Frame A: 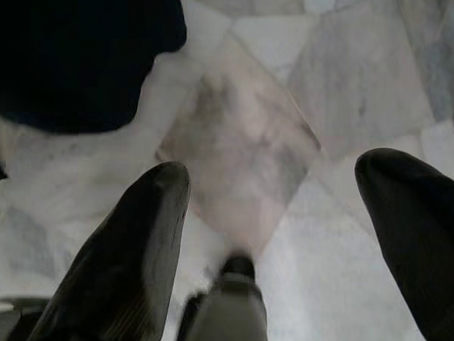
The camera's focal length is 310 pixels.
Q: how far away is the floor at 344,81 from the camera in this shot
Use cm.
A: 64.3
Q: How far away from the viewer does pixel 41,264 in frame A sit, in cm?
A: 65.6
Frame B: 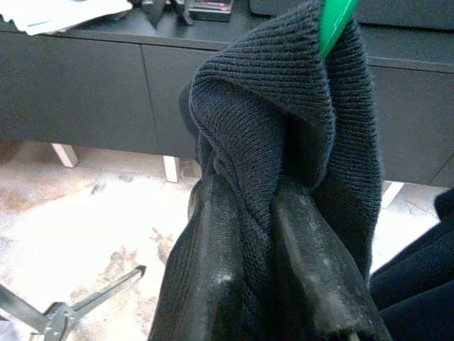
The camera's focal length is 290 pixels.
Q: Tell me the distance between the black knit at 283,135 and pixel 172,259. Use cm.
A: 4.2
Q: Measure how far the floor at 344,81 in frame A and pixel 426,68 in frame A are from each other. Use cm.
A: 16.7
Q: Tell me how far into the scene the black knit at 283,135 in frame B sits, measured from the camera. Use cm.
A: 7.8
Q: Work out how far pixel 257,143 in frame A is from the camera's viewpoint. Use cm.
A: 64.2
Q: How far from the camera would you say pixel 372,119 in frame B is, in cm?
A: 6.8
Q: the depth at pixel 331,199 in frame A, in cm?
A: 61.9
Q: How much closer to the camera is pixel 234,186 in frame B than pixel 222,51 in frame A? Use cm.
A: 59.3
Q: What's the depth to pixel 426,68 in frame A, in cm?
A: 63.2
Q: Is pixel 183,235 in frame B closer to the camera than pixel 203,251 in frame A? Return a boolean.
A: True
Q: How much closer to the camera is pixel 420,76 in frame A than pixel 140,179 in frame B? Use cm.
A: 36.2
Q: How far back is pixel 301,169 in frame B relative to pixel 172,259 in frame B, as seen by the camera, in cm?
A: 2.1
